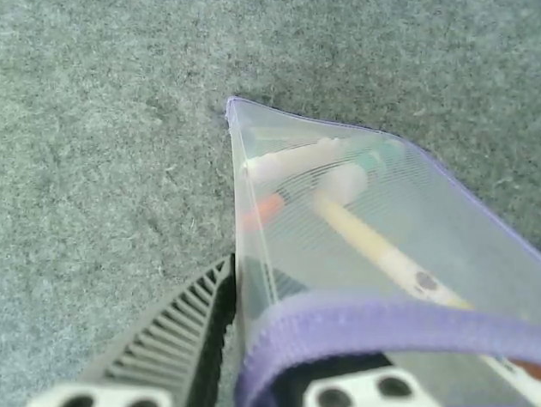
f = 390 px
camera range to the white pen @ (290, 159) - 23 centimeters
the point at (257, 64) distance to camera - 27 centimeters
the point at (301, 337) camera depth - 9 centimeters
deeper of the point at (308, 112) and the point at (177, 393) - The point at (308, 112)
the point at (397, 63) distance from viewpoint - 28 centimeters
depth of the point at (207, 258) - 27 centimeters
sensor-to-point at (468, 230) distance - 26 centimeters
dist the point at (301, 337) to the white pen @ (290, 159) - 16 centimeters
